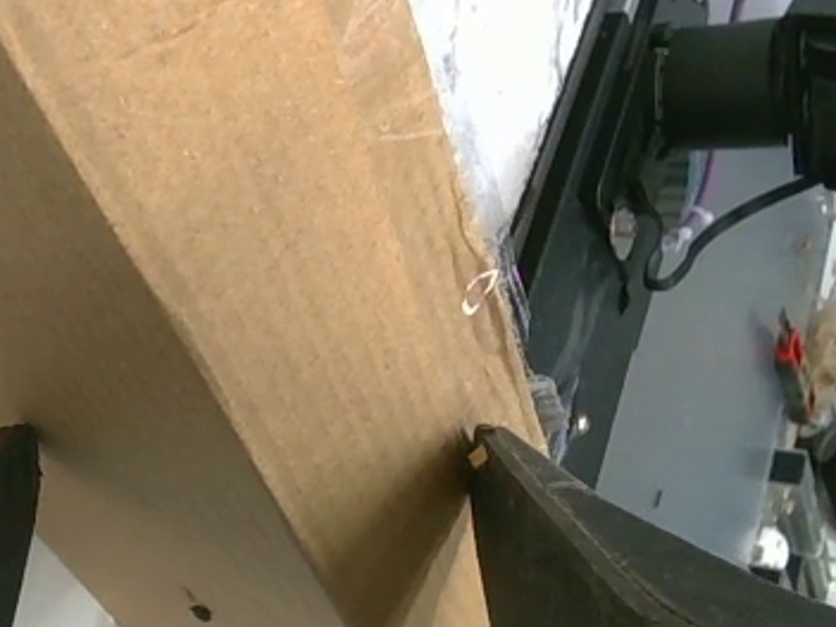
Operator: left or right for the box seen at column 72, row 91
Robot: left
